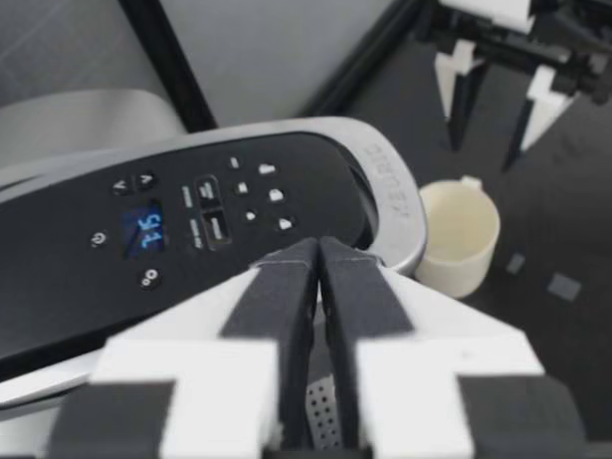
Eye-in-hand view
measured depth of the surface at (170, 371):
2.5 inches
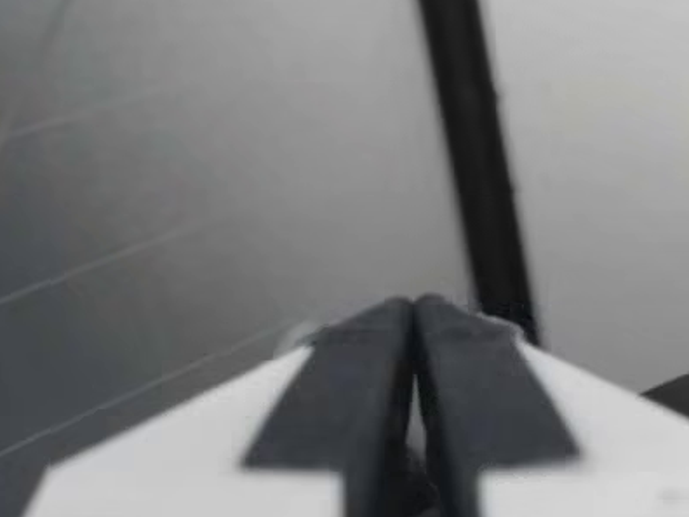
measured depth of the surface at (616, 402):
3.2 inches
